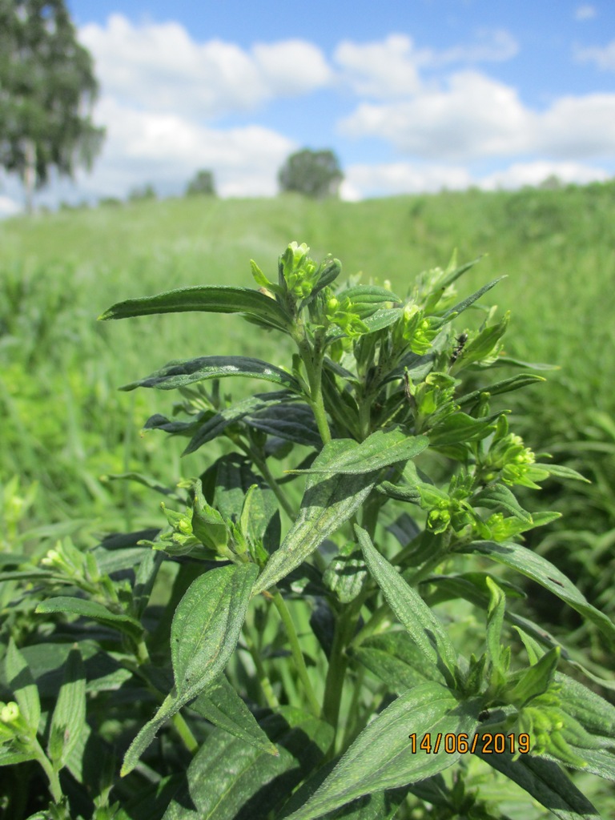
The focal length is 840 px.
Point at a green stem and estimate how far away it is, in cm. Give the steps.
Position in the image: (339, 664)
Endpoints: (331, 753), (355, 599)
Size in pixels = sqrt((355 - 331)**2 + (753 - 599)**2) = 156 px
Physical size ~ 5.3 cm
Distance = focal length * physical size / size in pixels = 840 * 5.3 / 156 = 28.5 cm
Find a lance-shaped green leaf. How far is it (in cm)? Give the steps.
Position in the image: (199, 642)
Endpoints: (124, 775), (240, 565)
Size in pixels = sqrt((240 - 124)**2 + (775 - 565)**2) = 240 px
Physical size ~ 6.1 cm
Distance = focal length * physical size / size in pixels = 840 * 6.1 / 240 = 21.4 cm
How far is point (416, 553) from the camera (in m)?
0.263
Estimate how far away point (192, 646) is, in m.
0.210
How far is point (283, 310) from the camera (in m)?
0.232
